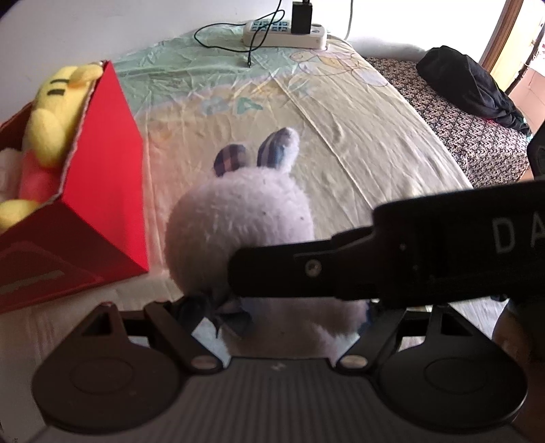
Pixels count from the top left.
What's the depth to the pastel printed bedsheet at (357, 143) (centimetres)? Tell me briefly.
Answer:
Looks like 29 centimeters.
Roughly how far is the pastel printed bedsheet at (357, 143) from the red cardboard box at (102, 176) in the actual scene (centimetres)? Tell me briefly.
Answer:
About 27 centimeters apart.
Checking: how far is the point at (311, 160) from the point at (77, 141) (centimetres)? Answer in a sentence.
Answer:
They're about 23 centimeters apart.
